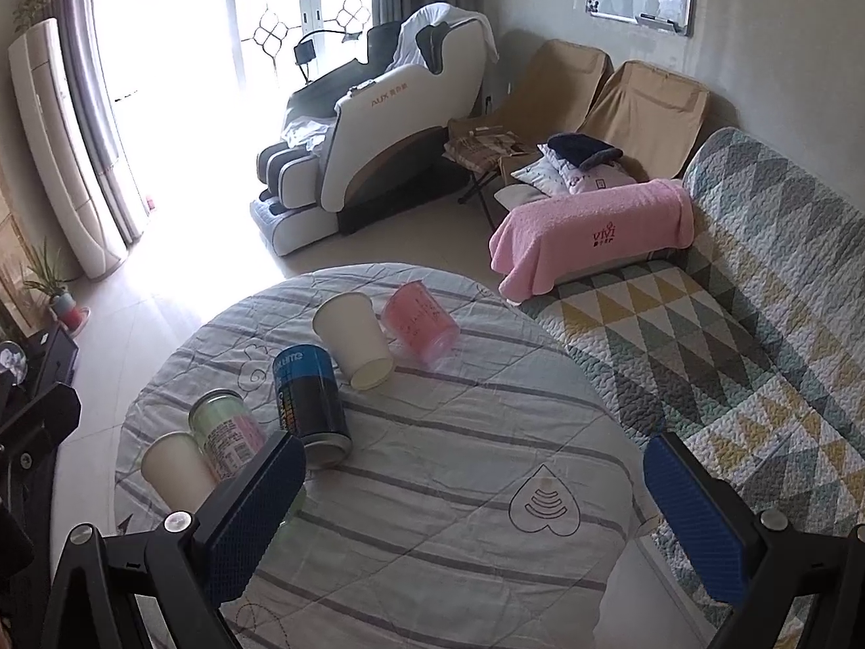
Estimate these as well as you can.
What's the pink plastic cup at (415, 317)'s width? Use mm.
58 mm
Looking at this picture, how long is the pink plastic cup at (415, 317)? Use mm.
85 mm
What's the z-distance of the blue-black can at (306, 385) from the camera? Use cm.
35.4 cm
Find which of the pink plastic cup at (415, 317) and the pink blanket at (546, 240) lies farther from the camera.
the pink blanket
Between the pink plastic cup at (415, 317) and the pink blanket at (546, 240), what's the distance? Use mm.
590 mm
